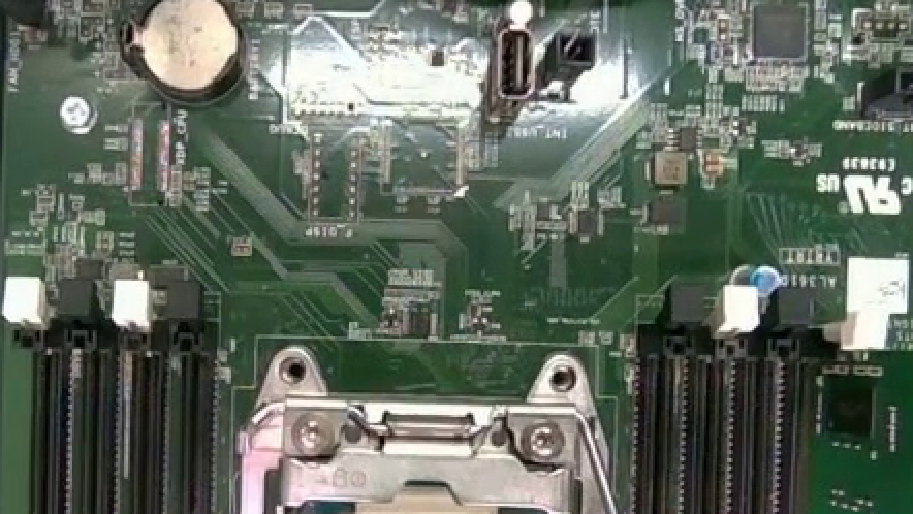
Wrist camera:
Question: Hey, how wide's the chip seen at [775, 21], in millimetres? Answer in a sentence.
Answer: The chip seen at [775, 21] is approximately 11 millimetres in width.

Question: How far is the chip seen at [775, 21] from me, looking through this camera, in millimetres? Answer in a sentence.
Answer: The range from the camera to the chip seen at [775, 21] is 170 millimetres.

